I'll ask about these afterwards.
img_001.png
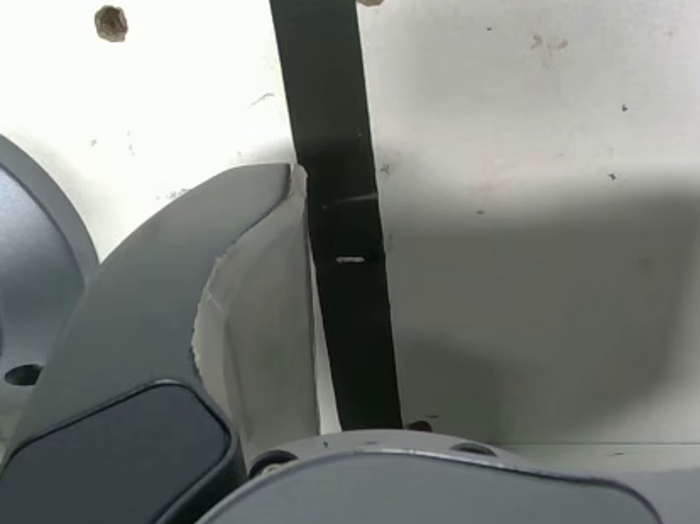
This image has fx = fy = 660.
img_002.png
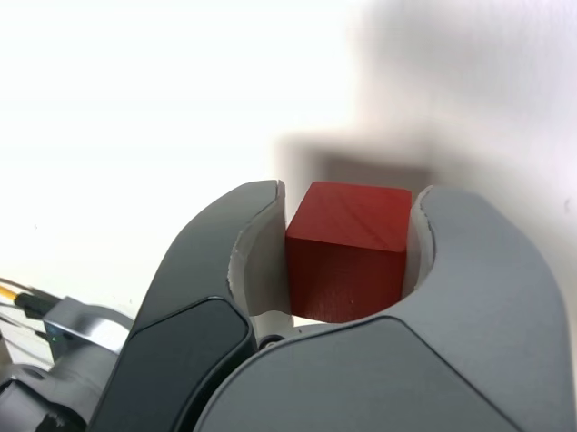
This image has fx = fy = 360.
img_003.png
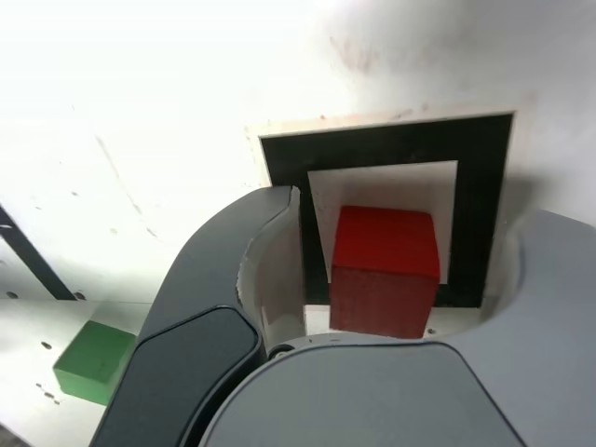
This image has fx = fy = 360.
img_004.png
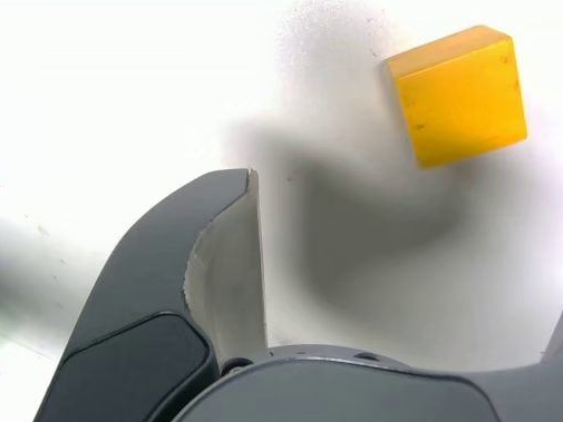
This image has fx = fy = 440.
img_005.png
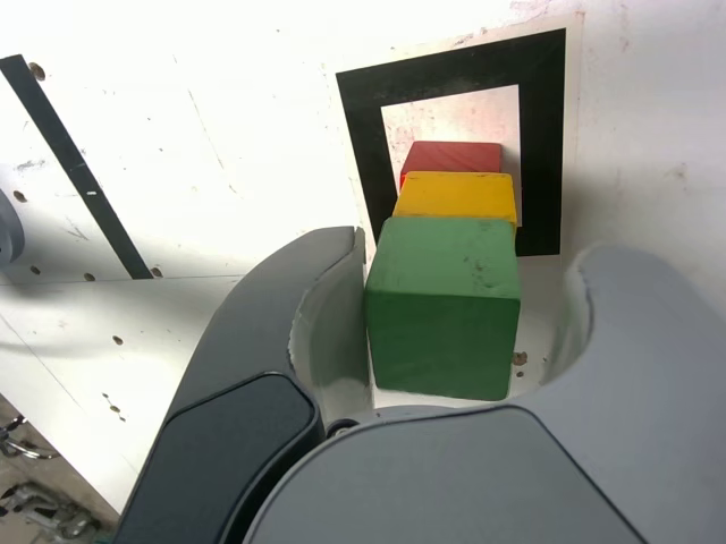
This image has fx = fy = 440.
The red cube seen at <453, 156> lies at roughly 19.5 cm from the camera.
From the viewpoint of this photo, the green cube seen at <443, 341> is 11.5 cm away.
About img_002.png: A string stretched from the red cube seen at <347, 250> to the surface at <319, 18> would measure 10.8 cm.
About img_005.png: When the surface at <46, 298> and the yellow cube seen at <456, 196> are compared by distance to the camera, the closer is the yellow cube seen at <456, 196>.
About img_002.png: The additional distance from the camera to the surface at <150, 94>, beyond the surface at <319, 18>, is 4.3 cm.
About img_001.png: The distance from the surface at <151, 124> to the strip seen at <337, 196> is 5.3 cm.
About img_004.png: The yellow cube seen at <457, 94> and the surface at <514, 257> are 12.0 cm apart.
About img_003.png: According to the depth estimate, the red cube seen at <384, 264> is 13.7 cm from the camera.
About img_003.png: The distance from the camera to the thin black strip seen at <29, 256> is 24.0 cm.
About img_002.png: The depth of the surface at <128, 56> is 19.0 cm.
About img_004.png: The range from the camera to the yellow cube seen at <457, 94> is 16.5 cm.
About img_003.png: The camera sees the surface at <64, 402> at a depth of 39.6 cm.
